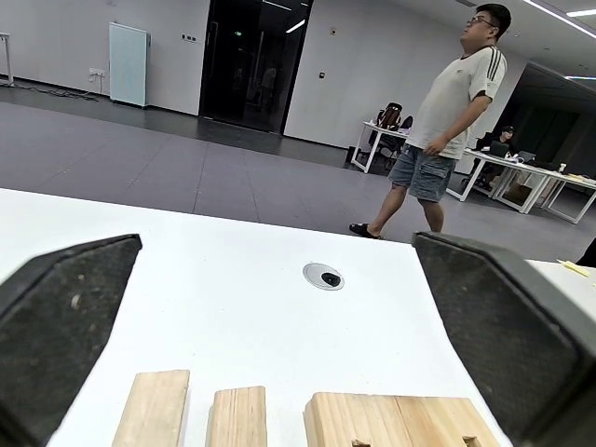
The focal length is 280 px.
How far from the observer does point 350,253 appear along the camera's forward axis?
490 millimetres

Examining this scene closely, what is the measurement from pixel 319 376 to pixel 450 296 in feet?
0.706

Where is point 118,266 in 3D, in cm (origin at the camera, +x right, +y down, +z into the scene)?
(-5.2, 1.0, 8.3)

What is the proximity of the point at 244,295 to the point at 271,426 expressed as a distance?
0.147 meters

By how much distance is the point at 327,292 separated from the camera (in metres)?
0.374

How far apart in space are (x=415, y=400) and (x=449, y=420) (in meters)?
0.026

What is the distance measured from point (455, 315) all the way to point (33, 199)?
52.8cm

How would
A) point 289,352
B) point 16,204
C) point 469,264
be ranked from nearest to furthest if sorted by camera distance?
point 469,264 < point 289,352 < point 16,204

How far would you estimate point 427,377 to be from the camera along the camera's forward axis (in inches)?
11.35

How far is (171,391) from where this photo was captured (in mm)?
194

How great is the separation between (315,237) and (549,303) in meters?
0.462

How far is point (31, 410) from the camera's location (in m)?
0.050

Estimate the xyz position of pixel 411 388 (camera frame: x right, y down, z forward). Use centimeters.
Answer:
(11.3, 14.9, 27.1)

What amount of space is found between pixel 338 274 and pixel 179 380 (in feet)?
0.877

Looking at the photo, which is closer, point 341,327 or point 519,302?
point 519,302

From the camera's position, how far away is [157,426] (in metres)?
0.172

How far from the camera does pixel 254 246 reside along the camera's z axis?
433mm

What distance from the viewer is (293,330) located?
11.86 inches

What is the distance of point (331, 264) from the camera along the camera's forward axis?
0.445m

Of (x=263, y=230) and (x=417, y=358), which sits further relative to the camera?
(x=263, y=230)

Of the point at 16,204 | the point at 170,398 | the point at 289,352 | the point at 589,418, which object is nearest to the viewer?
the point at 589,418

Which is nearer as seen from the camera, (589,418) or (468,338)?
(589,418)

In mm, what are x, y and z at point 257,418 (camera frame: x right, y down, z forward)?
(-25, 126, 192)
